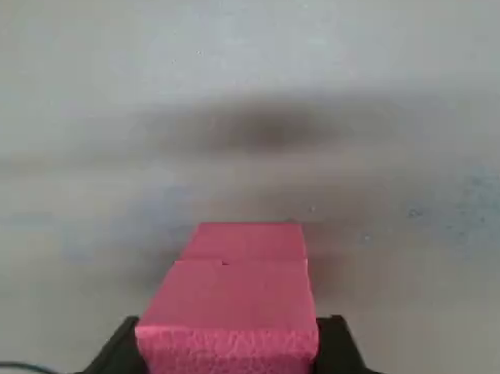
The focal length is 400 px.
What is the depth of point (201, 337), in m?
0.115
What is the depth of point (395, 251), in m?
0.248
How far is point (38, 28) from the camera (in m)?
0.216
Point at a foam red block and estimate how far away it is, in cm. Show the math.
Pixel: (227, 332)
Edge pixels: (137, 337), (317, 337)
Apparent size = 317 - 137 = 180 px
Real size ≈ 5.2 cm
Distance from the camera = focal length * real size / apparent size = 400 * 5.2 / 180 = 11.6 cm
